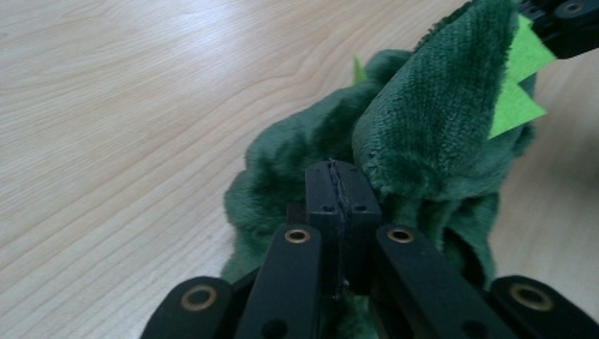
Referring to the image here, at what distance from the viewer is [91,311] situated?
0.144 metres

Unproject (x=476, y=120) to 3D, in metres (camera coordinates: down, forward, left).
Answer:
(-0.016, 0.102, -0.059)

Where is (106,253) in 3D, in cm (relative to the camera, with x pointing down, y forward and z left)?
(4.3, 15.8, 10.0)

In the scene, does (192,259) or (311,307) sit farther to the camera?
(192,259)

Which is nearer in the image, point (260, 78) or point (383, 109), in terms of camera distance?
point (383, 109)

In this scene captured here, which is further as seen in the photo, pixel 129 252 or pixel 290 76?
pixel 290 76

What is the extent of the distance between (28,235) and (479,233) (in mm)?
226

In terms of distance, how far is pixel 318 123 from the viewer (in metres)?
0.133

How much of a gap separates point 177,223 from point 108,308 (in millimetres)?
50

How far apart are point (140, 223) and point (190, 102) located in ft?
0.293

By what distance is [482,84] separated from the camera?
0.093 meters

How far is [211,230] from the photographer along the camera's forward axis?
0.560 feet

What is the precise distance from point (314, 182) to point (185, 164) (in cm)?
12.3

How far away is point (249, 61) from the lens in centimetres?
24.0

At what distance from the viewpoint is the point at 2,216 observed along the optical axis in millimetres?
160

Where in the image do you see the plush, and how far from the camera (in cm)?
(424, 120), 9.6 cm

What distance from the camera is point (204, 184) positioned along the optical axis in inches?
7.24

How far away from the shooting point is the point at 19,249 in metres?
0.153
